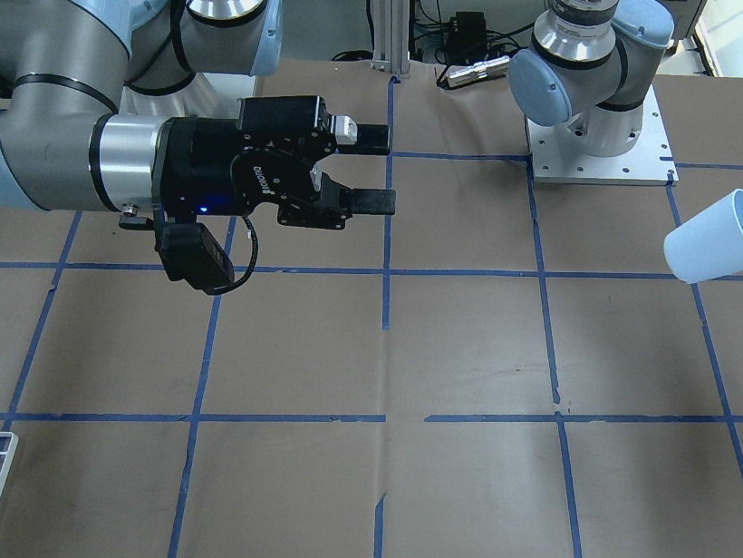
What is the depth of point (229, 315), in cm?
91.9
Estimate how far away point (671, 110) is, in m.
1.18
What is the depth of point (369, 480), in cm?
80.9
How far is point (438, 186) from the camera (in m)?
1.06
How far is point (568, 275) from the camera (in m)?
0.98
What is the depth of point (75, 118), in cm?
47.5
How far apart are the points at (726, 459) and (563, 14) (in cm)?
62.6
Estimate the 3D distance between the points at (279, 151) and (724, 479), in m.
0.70
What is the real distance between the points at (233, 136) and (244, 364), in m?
0.48
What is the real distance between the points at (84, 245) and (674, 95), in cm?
107.1
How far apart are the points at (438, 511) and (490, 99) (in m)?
0.75
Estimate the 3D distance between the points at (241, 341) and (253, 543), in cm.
28.2
